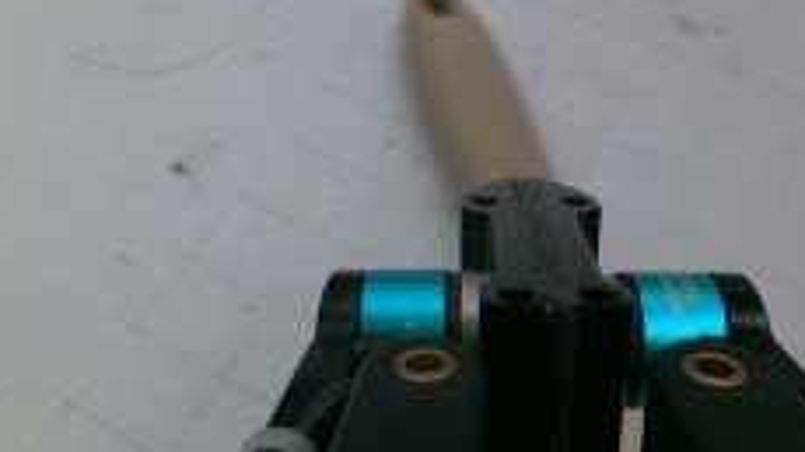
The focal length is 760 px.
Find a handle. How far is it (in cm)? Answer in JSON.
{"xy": [467, 89], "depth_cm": 19.4}
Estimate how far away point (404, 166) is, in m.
0.191
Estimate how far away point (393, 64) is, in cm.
21.0
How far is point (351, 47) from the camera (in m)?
0.213
